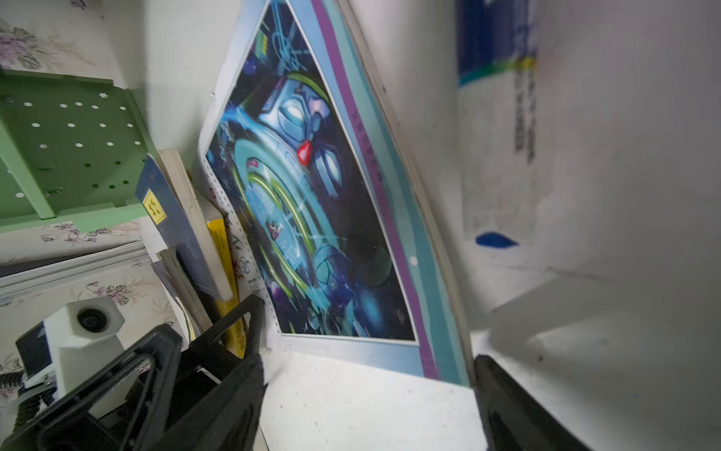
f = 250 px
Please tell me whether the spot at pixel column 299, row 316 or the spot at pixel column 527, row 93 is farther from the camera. the spot at pixel column 299, row 316
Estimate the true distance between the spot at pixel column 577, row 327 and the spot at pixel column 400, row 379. 93 millimeters
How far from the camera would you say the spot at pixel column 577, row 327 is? 80 millimeters
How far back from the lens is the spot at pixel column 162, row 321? 733 millimeters
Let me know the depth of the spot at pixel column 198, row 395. 212 millimeters
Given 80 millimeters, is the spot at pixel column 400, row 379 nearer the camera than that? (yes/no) no
